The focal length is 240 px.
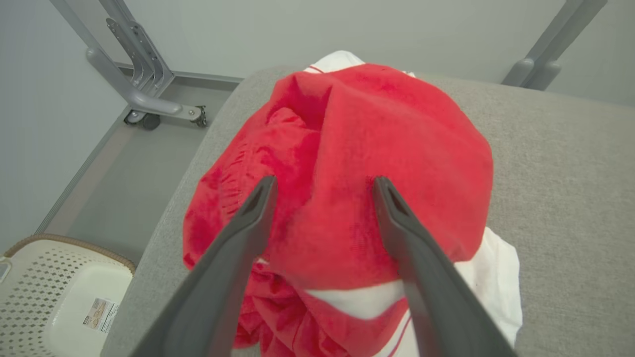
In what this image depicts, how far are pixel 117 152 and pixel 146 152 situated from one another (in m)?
0.092

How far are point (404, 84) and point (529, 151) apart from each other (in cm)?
16.9

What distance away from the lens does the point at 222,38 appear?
0.633 metres

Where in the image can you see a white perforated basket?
(30, 277)

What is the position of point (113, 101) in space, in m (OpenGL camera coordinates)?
(-0.544, 0.186, -0.629)

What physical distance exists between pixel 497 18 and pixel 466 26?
55mm

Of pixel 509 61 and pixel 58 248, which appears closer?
pixel 58 248

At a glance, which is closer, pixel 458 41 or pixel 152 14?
pixel 458 41

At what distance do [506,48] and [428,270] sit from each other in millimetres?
653

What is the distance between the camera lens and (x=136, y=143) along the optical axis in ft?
2.386

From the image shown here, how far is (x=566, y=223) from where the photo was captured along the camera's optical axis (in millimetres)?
199

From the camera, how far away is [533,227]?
0.652 ft

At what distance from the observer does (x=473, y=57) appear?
540 mm

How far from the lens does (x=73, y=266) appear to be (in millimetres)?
493

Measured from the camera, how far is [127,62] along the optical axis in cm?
73.1

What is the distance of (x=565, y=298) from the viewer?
172mm

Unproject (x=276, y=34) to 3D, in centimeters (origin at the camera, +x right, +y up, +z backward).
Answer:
(-10.0, 33.6, -59.2)
